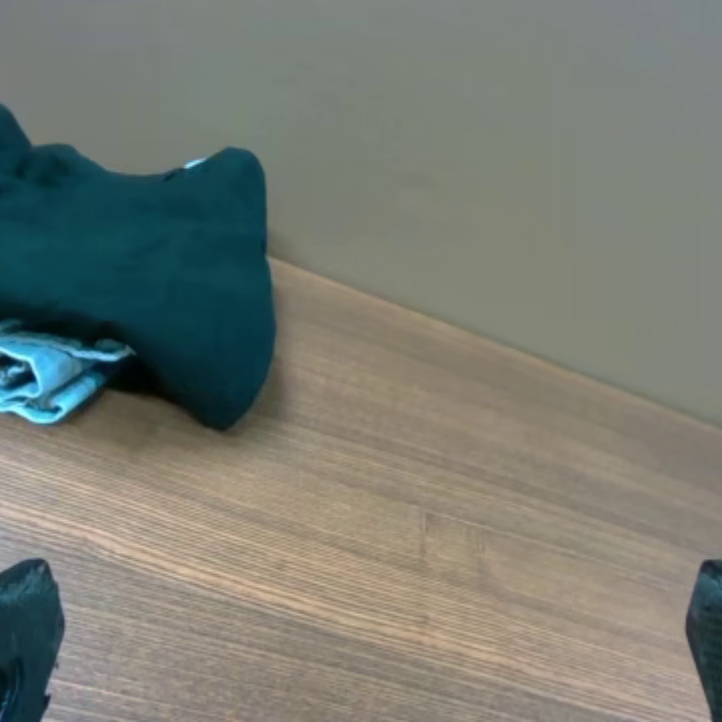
Operator question: is the blue fabric at (21, 372) to the gripper's left in this view? Write 1 for yes and 0 for no.
1

remaining gripper advance to the blue fabric at (21, 372)? (in inches)
8.8 inches

